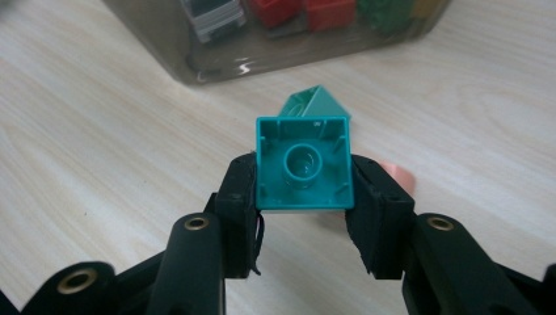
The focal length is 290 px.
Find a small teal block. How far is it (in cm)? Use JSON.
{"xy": [303, 154], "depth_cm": 9.5}
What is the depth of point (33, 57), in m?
0.239
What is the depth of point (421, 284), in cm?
6.5
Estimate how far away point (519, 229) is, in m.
0.149
